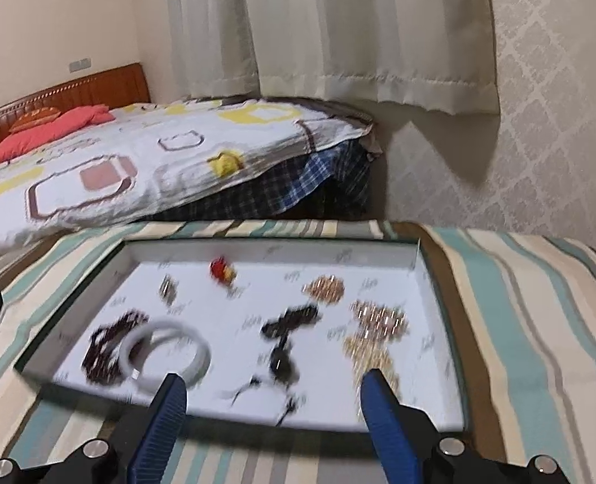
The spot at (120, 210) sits 24.7 in from the camera.
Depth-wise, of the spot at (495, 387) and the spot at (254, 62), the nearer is the spot at (495, 387).
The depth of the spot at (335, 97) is 35.3 in.
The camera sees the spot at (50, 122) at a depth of 65.7 in.
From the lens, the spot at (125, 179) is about 27.0 in away.
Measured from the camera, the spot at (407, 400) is 8.2 in away.
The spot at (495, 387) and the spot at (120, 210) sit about 26.6 in from each other.
